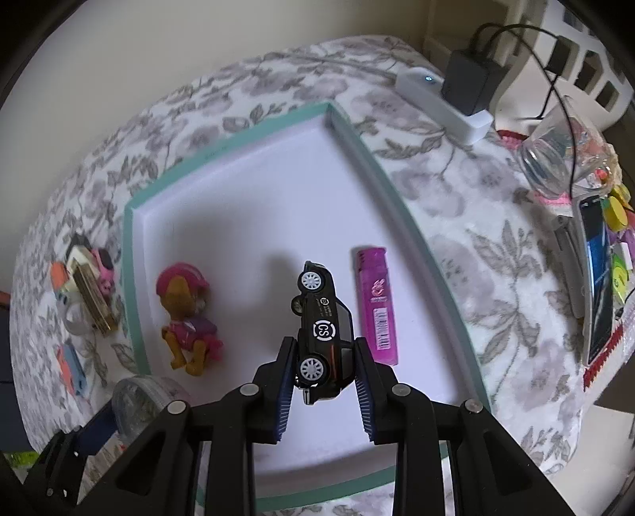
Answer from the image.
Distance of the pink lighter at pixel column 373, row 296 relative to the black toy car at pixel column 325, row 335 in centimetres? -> 5.9
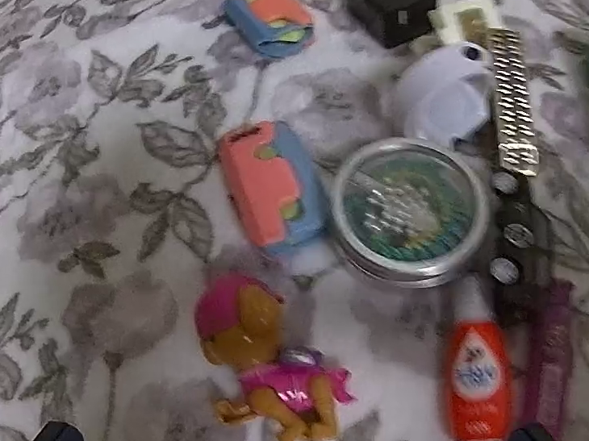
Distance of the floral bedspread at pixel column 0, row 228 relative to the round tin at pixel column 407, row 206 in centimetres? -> 24.4
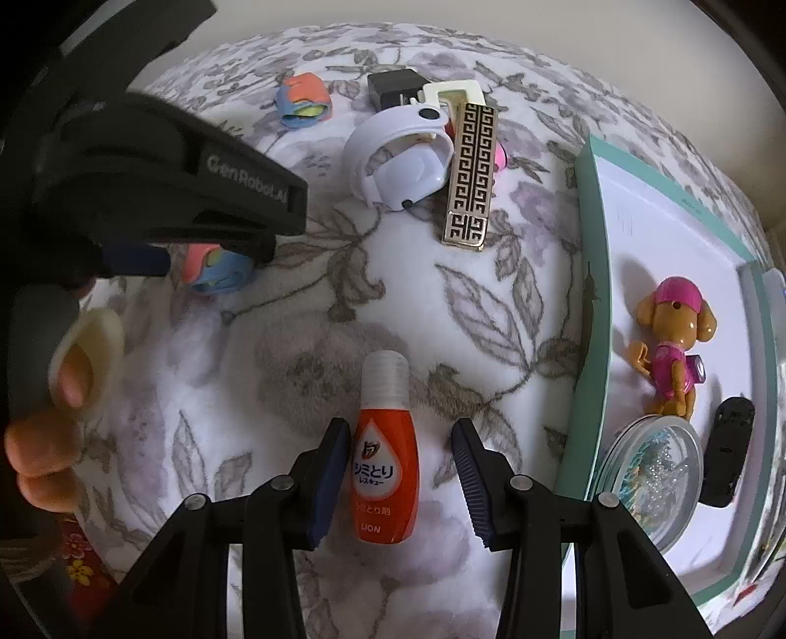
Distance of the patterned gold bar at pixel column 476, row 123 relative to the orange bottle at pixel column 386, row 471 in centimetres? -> 16.1
